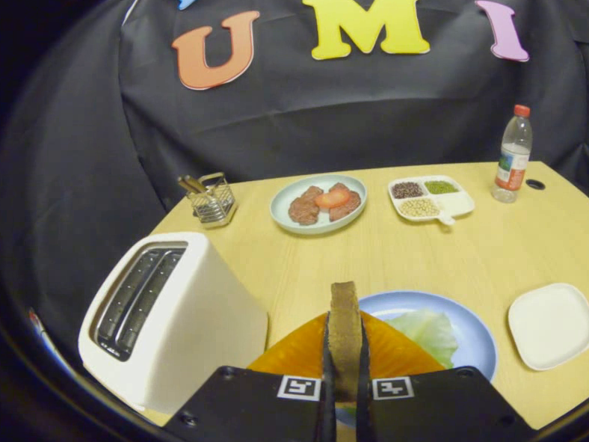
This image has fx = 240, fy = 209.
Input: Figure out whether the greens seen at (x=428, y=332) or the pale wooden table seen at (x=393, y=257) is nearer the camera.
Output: greens
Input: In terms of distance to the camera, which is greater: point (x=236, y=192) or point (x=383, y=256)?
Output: point (x=236, y=192)
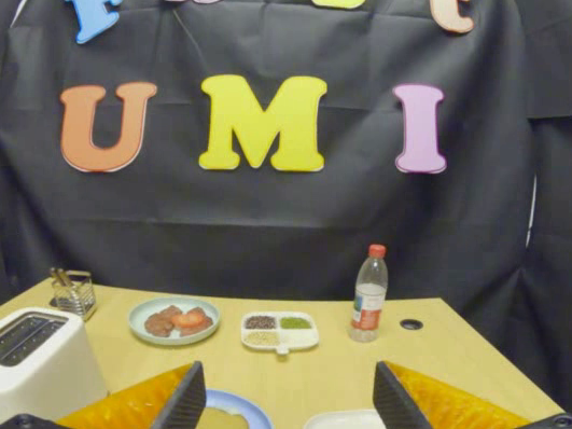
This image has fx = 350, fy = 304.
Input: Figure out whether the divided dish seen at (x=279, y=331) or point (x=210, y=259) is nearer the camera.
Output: divided dish seen at (x=279, y=331)
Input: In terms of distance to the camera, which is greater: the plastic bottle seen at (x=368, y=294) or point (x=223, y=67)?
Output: point (x=223, y=67)
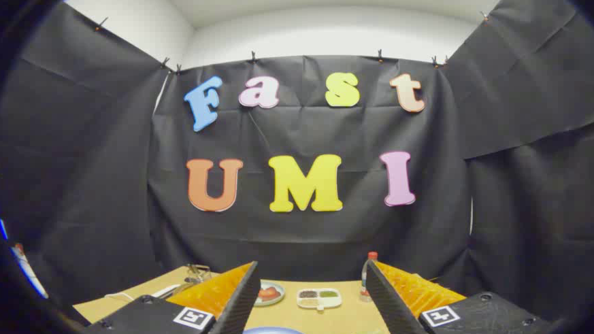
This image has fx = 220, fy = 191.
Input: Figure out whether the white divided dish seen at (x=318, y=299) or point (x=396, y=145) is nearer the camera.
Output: white divided dish seen at (x=318, y=299)
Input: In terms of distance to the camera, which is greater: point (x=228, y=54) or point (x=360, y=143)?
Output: point (x=228, y=54)
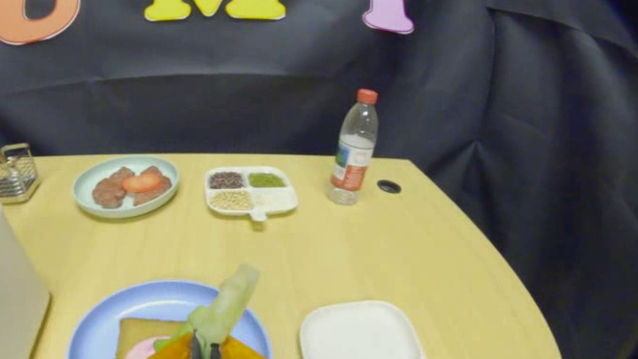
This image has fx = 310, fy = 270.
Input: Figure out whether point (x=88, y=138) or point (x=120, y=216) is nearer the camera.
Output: point (x=120, y=216)
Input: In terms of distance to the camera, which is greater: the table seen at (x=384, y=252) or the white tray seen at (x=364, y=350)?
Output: table
